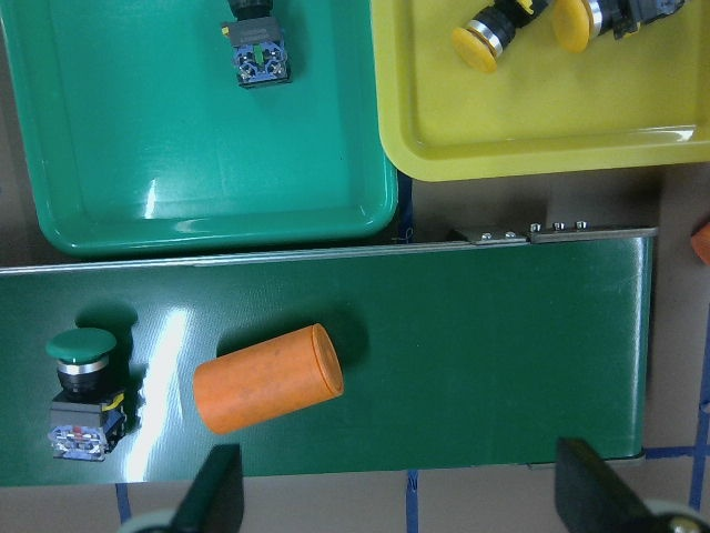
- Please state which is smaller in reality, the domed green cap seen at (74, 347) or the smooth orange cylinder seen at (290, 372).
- The domed green cap
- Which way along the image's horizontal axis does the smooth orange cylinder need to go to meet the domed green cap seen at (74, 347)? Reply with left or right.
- Left
